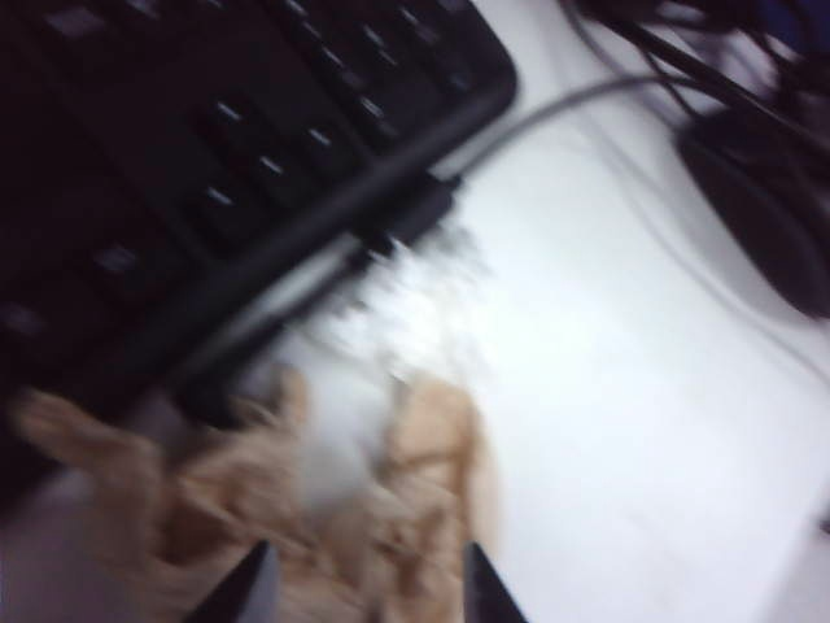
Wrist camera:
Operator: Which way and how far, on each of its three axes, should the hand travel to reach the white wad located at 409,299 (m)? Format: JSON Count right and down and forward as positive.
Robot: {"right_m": 0.004, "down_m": 0.000, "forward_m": 0.086}
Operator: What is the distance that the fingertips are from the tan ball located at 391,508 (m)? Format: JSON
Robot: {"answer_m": 0.064}
